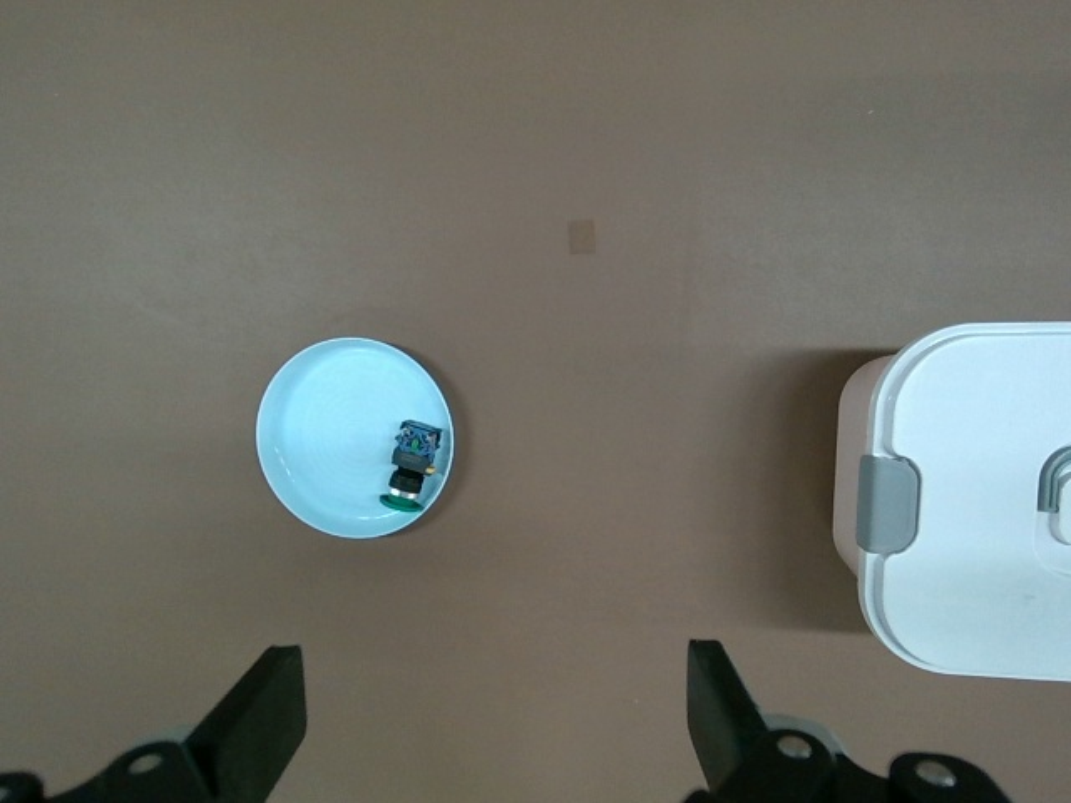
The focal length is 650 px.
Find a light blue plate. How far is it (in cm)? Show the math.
Location: (337, 405)
Opposite edges: (354, 338), (354, 537)
Span in pixels = 537 - 338 = 199 px
Physical span: about 18.3 cm
Depth = focal length * physical span / span in pixels = 650 * 18.3 / 199 = 59.8 cm
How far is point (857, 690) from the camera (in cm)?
59.0
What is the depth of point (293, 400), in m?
0.604
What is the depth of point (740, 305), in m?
0.567
